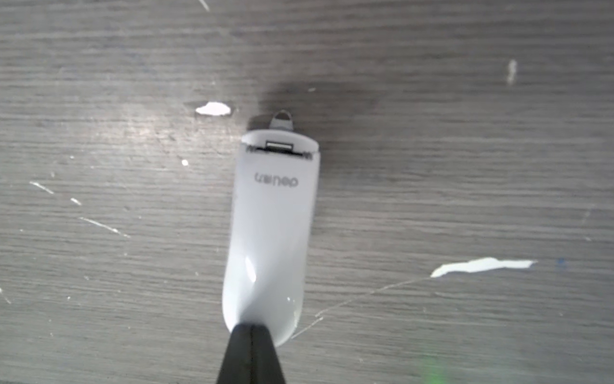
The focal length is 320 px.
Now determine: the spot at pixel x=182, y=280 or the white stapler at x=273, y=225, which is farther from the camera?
The spot at pixel x=182, y=280

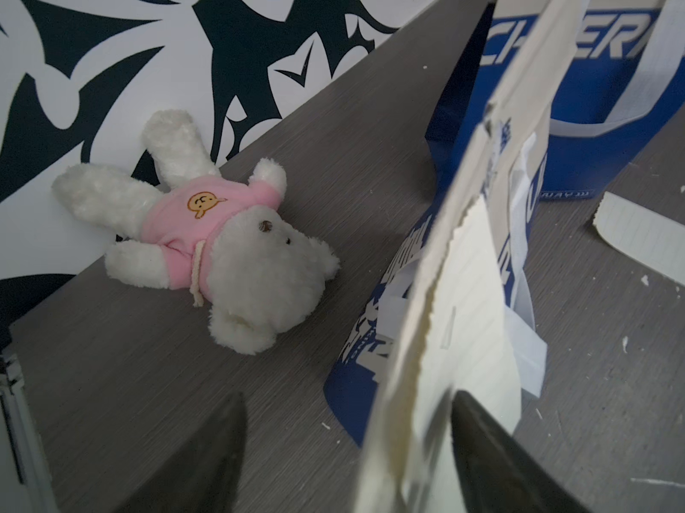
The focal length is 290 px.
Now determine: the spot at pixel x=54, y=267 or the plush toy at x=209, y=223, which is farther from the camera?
The spot at pixel x=54, y=267

